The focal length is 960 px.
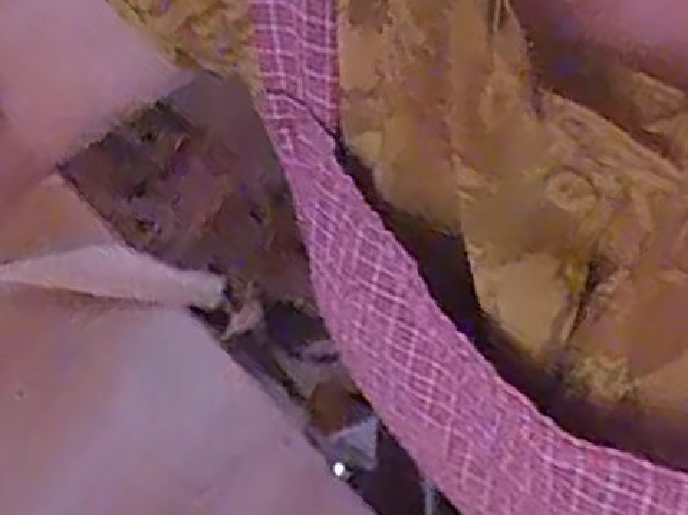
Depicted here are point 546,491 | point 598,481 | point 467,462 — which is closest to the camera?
point 598,481

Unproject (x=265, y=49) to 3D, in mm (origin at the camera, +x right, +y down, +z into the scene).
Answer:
(-25, -66, 301)

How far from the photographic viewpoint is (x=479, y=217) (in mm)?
244

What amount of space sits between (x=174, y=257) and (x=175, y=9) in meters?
0.47

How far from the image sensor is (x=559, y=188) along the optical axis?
23.3cm

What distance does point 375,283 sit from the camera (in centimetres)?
29.6

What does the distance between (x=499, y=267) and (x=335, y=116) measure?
0.08 m

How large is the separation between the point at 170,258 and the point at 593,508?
56.8 centimetres

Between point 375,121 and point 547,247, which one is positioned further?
point 375,121

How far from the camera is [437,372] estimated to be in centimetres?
29.1

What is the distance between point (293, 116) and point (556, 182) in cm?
10.3

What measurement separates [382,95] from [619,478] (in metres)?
0.12

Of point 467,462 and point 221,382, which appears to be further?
point 221,382

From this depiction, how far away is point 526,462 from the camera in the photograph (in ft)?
0.84

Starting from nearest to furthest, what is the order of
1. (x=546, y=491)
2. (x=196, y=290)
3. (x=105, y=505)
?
1. (x=546, y=491)
2. (x=105, y=505)
3. (x=196, y=290)

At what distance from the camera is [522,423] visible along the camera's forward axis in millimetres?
241

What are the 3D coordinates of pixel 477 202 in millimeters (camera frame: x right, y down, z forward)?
(34, -14, 243)

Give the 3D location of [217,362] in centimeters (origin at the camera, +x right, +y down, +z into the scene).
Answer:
(-9.6, 7.9, 71.9)

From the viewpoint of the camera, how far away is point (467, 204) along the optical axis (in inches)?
9.62

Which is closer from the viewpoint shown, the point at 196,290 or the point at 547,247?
the point at 547,247

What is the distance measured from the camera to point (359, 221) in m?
0.29

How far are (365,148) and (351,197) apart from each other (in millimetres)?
15

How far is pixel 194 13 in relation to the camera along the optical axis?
0.31 metres
